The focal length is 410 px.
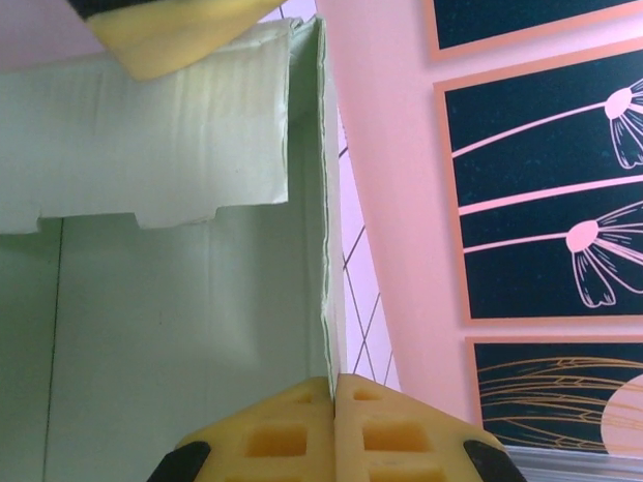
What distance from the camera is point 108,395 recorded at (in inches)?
5.92

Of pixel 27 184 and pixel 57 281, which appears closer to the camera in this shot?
pixel 27 184

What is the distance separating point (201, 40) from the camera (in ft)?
0.229

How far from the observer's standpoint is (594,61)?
1.316 ft

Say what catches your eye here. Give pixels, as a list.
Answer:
- upright side wall [326, 254]

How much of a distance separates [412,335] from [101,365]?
1.680 ft

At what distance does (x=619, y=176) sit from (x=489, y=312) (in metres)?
0.226

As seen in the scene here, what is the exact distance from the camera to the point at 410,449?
7.0 centimetres

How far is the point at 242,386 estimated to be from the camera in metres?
0.146

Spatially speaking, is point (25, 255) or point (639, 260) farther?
point (639, 260)

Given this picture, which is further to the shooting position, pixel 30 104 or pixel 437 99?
pixel 437 99

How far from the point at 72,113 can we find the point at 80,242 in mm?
76

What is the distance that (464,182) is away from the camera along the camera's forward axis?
48.8 cm

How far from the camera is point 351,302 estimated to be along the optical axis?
437 millimetres

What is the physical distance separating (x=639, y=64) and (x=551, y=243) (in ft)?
0.661

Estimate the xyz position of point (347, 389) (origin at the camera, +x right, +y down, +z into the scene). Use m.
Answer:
(0.005, 0.029, 0.080)

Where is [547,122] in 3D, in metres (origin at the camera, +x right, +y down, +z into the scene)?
(0.242, -0.127, 0.436)

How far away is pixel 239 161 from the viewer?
8.5 centimetres
